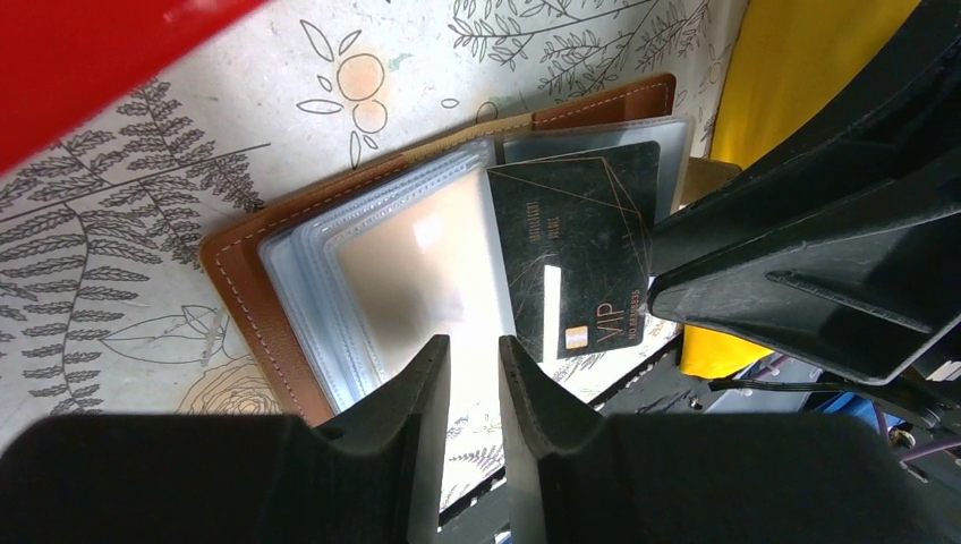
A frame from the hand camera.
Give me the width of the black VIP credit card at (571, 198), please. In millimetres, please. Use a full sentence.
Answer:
The physical width of the black VIP credit card at (571, 198) comes out to 51 millimetres.
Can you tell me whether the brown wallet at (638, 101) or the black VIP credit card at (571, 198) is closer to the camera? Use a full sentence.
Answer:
Weighing the brown wallet at (638, 101) against the black VIP credit card at (571, 198) for camera distance, the nearer is the black VIP credit card.
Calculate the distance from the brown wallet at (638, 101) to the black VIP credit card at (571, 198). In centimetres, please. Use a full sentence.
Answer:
The distance from the brown wallet at (638, 101) to the black VIP credit card at (571, 198) is 5.4 centimetres.
